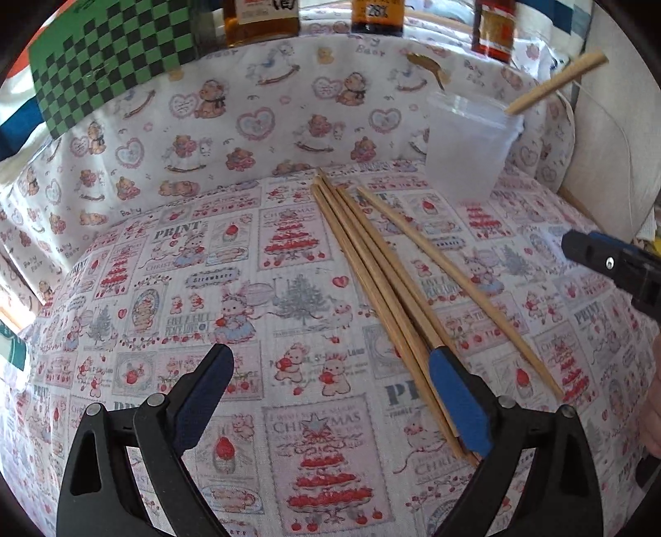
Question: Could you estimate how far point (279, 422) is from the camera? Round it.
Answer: 11 cm.

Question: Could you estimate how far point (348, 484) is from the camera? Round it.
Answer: 9 cm.

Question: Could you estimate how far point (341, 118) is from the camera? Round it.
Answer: 22 cm.

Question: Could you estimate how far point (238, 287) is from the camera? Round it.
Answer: 17 cm.

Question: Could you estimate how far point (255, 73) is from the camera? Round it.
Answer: 16 cm.

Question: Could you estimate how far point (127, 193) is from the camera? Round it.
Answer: 20 cm.

